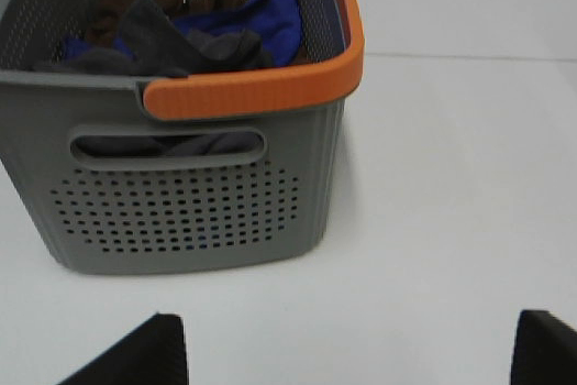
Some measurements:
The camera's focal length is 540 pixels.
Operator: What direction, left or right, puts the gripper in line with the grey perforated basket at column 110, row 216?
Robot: Left
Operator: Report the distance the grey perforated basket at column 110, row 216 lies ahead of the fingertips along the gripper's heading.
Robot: Around 26.6 cm
